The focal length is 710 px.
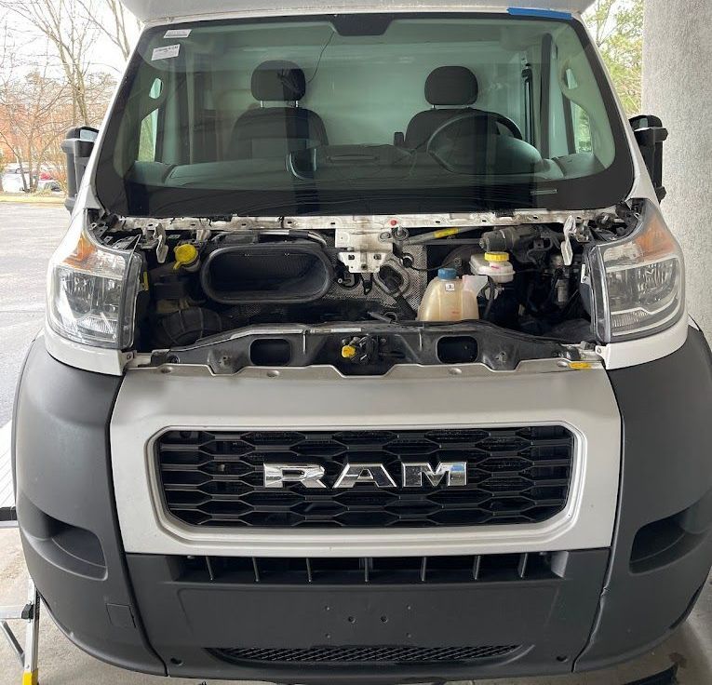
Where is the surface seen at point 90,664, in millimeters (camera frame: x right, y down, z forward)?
(-921, 1117, 2457)

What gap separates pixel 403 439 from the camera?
1680 mm

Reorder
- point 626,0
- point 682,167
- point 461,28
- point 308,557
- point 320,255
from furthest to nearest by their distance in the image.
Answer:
point 626,0, point 682,167, point 461,28, point 320,255, point 308,557

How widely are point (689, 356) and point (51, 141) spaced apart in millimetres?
7928

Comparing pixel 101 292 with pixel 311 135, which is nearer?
pixel 101 292

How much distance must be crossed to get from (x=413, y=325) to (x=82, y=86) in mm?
7514

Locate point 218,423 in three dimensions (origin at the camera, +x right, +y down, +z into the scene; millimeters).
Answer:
(-320, 187, 1643)

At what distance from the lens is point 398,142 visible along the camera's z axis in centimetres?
264

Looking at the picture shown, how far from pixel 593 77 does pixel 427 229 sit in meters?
0.86

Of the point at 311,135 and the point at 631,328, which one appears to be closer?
the point at 631,328

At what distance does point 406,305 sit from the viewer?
7.35ft

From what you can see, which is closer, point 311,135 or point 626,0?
point 311,135

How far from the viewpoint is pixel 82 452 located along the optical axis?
1.66 meters

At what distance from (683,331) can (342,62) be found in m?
1.58

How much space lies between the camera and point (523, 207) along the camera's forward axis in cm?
212

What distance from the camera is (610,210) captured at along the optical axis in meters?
2.08

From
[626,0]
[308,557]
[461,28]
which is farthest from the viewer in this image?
[626,0]

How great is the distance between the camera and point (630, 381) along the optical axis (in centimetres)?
174

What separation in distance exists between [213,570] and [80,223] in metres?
1.03

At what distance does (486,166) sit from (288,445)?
1.21 metres

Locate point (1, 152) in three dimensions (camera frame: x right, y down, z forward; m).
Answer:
(-4.31, -2.31, 8.59)

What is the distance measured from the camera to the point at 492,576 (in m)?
1.71

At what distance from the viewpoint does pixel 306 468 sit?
65.6 inches
